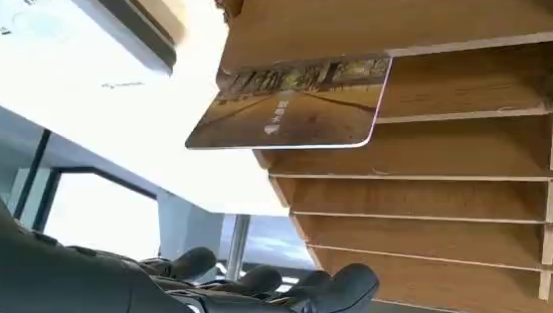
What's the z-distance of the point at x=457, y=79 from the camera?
13.4 centimetres
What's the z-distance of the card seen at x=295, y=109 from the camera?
11.8 centimetres
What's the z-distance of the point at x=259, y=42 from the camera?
14.3 centimetres
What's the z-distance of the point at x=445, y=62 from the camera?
13.9 centimetres
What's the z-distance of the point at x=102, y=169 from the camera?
349.2 centimetres
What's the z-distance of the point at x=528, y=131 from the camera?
14.3 centimetres
